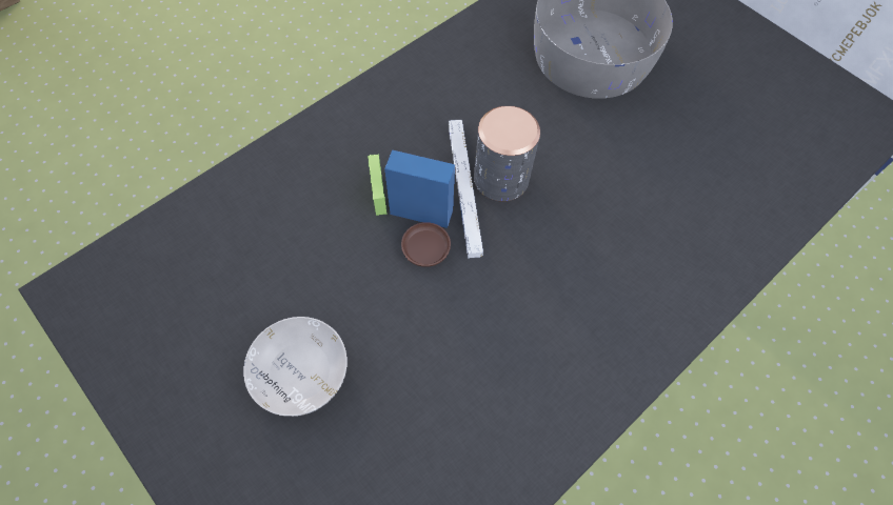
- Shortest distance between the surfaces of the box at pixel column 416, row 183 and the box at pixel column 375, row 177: 0.005 m
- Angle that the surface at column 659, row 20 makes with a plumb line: 4 degrees
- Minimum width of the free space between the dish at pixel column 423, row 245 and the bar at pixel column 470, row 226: 0.020 m
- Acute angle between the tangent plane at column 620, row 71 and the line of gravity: 2 degrees
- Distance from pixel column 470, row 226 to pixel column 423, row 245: 0.064 m
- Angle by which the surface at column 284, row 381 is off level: 0 degrees
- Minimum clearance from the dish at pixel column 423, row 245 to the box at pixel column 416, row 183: 0.004 m
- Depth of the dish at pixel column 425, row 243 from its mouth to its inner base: 0.009 m
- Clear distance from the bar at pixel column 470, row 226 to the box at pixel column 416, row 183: 0.011 m
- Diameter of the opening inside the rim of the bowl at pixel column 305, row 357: 0.110 m
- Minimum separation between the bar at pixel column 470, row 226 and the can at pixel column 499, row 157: 0.004 m
